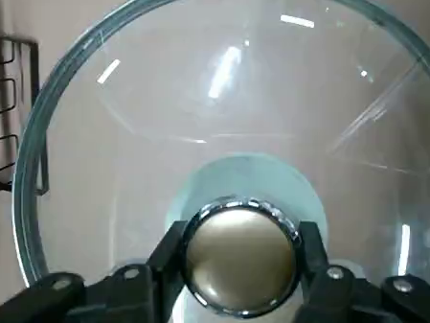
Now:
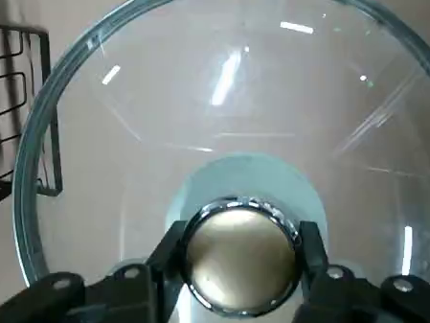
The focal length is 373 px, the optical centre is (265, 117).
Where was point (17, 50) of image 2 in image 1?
[9, 58]
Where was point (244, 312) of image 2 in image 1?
moved
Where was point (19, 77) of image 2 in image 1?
[10, 82]
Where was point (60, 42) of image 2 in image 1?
[52, 48]
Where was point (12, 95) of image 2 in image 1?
[3, 99]
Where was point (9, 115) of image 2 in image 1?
out of view
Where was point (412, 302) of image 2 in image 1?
on the gripper
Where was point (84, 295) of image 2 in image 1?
on the gripper
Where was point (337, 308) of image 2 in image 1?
on the gripper
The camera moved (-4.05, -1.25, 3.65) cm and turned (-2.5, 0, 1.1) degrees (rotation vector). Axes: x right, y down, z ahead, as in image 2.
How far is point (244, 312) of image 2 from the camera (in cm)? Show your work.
Same point in image 1: it moved, so can't triangulate
Depth ~ 12.9 cm
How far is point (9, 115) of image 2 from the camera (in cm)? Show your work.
Same point in image 1: out of view, so can't triangulate
Depth ~ 48.5 cm
